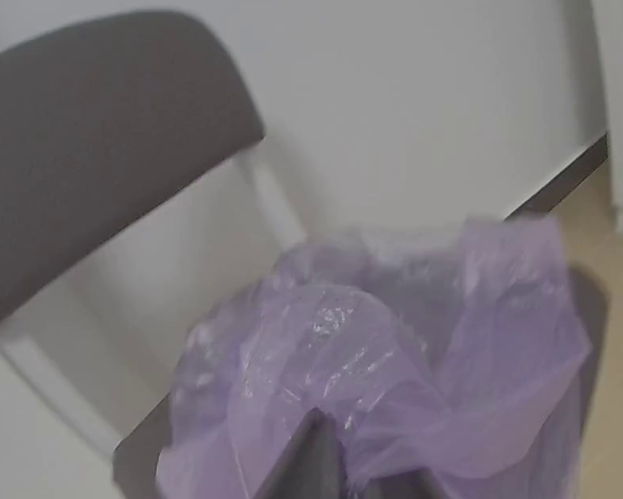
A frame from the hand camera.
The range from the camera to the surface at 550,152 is 97.5 cm.
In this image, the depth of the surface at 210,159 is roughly 45.8 cm.
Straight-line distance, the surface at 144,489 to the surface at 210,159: 34.1 cm.
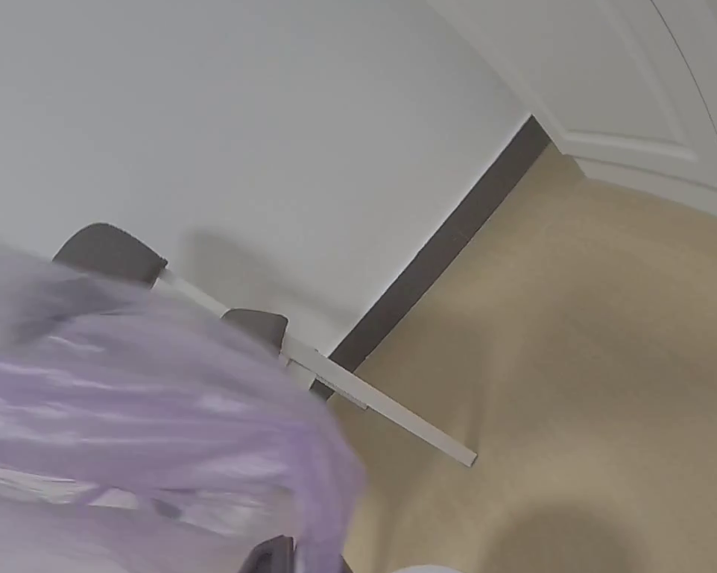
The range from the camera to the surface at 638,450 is 43.2 cm.
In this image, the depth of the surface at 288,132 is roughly 83.9 cm.
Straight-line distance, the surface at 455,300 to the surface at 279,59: 67.3 cm.
